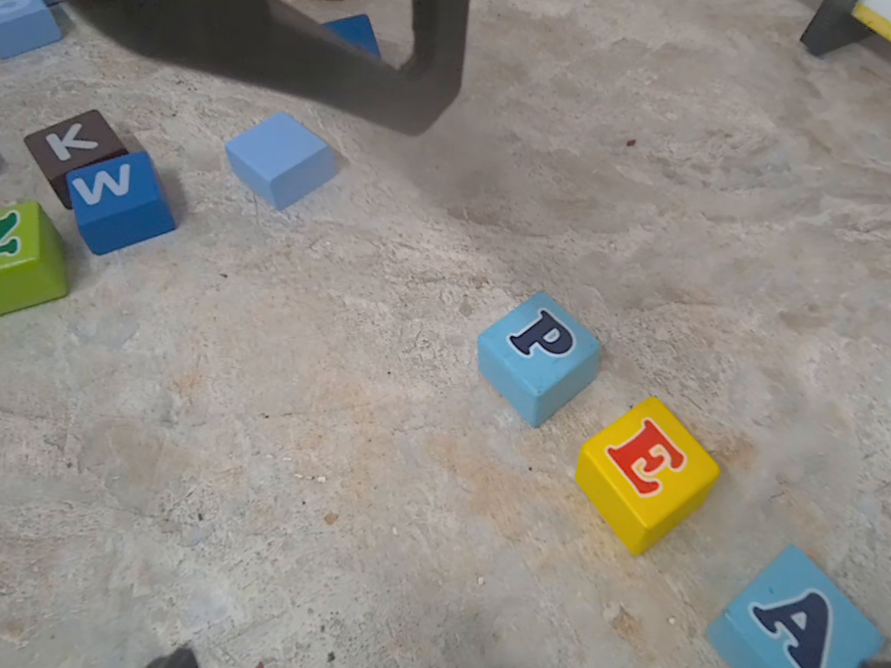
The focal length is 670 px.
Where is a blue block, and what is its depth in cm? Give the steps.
Location: (540, 357)
Edges: (499, 393), (575, 320)
Span in pixels = √((575 - 499)² + (393 - 320)²) = 105 px
True span ≈ 3.3 cm
Depth = focal length · true span / span in pixels = 670 · 3.3 / 105 = 21.1 cm
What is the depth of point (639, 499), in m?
0.185
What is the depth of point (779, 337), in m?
0.243
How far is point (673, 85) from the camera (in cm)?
33.1
